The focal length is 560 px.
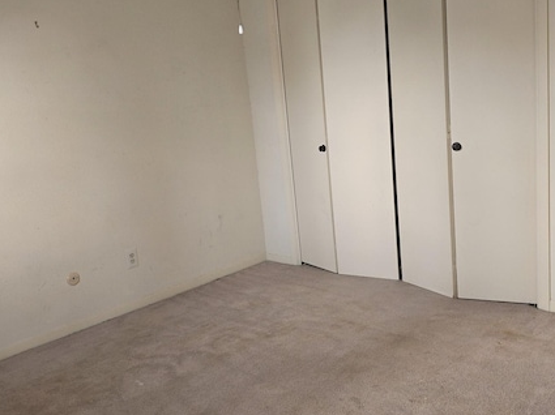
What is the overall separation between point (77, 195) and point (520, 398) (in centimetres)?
262

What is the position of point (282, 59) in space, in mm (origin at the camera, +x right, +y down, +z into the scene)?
(38, -1081, 4101)

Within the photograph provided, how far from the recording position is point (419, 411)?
2.27 m

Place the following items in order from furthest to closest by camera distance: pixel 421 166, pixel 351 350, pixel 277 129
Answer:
pixel 277 129
pixel 421 166
pixel 351 350

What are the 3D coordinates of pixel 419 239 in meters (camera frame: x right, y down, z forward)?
(0.90, 0.20, 3.57)

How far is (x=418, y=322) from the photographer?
10.2 feet

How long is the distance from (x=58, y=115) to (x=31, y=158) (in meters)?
0.30

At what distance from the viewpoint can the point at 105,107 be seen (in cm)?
352

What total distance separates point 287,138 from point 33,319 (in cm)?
211

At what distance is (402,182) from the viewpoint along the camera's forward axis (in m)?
3.58

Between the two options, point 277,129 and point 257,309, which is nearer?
point 257,309

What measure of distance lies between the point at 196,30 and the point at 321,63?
0.93 metres

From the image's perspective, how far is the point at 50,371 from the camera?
9.75ft

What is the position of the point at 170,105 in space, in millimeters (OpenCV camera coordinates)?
(-734, -704, 3865)

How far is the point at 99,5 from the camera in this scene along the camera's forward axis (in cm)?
346

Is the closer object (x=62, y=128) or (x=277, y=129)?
(x=62, y=128)

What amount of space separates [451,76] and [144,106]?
194 cm

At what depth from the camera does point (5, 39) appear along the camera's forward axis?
10.2 ft

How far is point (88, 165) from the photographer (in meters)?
3.47

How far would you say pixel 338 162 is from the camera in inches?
155

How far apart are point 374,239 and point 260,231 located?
1.06 m

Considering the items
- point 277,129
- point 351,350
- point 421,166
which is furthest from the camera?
point 277,129
